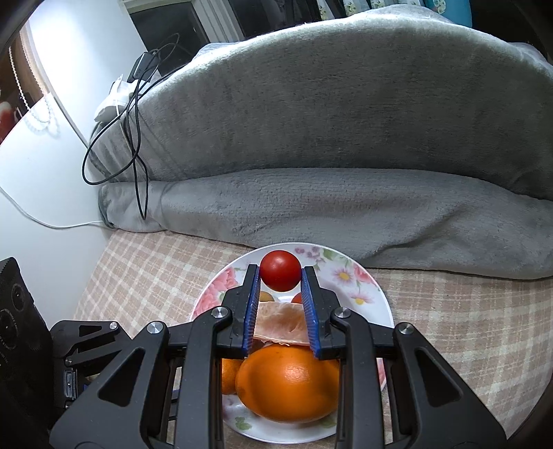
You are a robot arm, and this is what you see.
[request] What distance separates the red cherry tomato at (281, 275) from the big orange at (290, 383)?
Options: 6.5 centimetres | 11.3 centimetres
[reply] 6.5 centimetres
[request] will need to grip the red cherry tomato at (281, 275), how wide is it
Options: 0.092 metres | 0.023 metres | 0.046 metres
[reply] 0.023 metres
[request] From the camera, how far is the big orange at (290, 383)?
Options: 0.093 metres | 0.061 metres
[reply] 0.093 metres
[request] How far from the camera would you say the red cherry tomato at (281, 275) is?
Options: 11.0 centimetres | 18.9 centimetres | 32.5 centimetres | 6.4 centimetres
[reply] 11.0 centimetres
